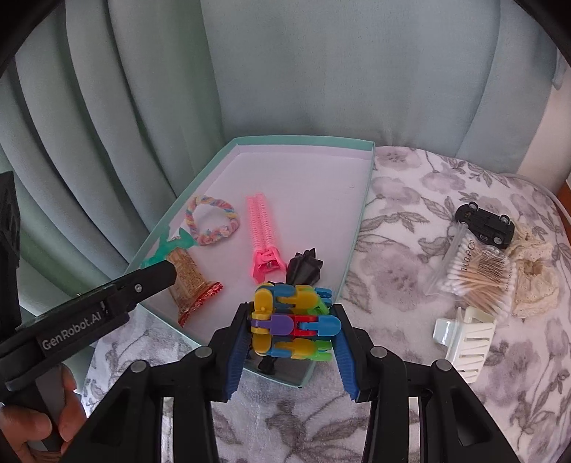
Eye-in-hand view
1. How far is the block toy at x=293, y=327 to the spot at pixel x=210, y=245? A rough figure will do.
19 cm.
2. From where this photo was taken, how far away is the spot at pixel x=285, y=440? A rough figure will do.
11 cm.
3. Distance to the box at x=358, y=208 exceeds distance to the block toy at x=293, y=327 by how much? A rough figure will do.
15 cm.
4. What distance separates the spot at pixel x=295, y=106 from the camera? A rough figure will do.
31 cm.
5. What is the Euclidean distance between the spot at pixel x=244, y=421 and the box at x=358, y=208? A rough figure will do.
24 cm.
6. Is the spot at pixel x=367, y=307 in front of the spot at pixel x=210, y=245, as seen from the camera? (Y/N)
Y.
